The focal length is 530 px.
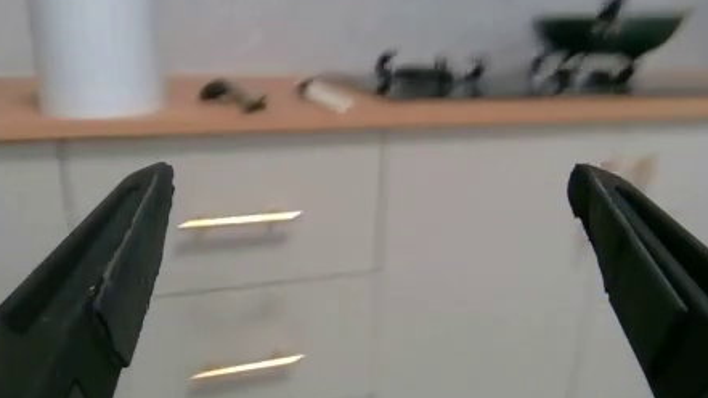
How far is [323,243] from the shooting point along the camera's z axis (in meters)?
0.74

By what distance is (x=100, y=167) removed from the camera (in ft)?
2.01

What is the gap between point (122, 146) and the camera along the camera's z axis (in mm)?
611

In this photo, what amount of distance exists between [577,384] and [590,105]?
1.765 ft

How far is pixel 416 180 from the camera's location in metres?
0.75

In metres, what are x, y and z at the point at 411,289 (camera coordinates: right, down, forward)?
(0.087, 0.137, 0.809)

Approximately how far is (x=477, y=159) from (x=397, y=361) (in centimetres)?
34.3

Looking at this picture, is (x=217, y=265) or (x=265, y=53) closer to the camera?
(x=217, y=265)

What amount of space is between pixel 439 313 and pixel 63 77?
0.61 m

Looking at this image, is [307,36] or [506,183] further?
[307,36]

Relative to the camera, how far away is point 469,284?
0.84 meters

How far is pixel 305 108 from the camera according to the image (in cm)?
72.1

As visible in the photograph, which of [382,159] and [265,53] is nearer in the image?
[382,159]

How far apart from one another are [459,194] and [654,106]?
0.33m

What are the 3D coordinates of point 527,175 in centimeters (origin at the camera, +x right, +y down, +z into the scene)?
(25.7, -3.5, 79.8)

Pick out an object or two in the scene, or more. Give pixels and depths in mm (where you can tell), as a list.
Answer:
- dark pan (609, 26): 862 mm
- holder (95, 26): 565 mm
- drawers (233, 220): 661 mm
- utensils (233, 97)

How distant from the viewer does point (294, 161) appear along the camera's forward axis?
2.236ft

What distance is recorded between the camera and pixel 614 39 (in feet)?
2.86
